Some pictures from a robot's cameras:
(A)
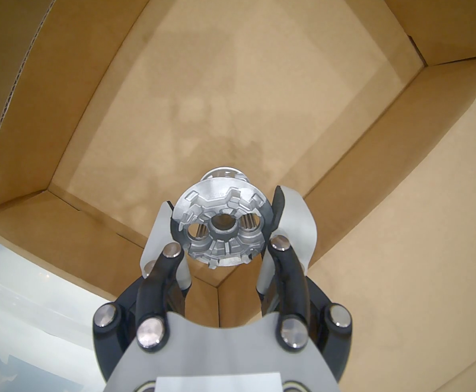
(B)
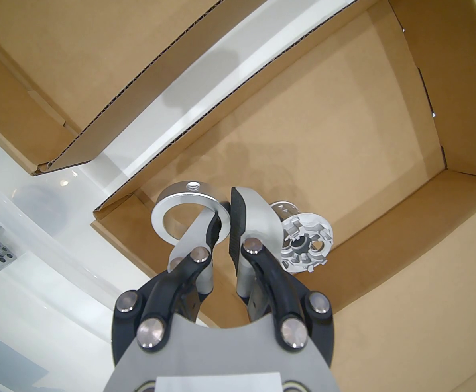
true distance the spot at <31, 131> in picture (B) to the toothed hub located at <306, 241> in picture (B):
23.6 cm
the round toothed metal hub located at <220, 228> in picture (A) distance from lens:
11.7 cm
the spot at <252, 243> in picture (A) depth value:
11.6 cm
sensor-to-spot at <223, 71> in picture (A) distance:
15.0 cm
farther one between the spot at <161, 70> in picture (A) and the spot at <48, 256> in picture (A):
the spot at <161, 70> in picture (A)
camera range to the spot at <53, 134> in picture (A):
12.9 cm
